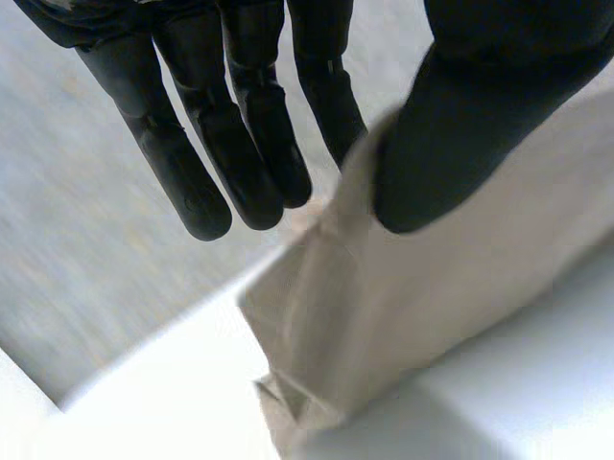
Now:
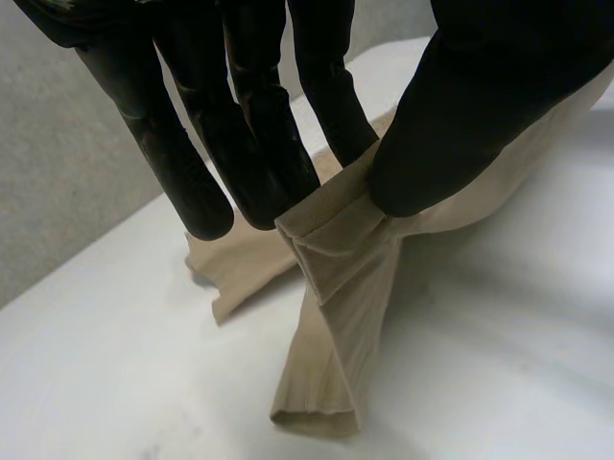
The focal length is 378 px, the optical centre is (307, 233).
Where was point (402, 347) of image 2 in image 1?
out of view
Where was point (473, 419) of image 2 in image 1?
out of view
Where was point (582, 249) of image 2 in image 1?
out of view
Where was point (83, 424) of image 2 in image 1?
out of view
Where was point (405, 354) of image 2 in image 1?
out of view
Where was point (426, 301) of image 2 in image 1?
out of view
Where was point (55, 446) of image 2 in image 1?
out of view
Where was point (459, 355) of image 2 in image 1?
out of view
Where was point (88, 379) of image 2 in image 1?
out of view
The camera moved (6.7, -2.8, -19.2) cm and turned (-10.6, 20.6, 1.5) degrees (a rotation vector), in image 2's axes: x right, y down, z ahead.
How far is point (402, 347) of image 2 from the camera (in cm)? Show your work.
In image 1: out of view, so can't triangulate
Depth: about 31.0 cm
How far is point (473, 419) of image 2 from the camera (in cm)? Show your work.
In image 1: out of view, so can't triangulate
Depth: about 25.0 cm
